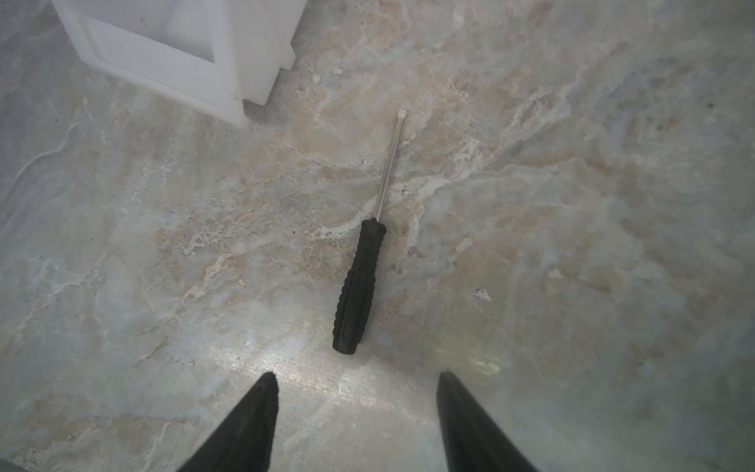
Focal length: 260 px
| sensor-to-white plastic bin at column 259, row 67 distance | 16.1 cm |
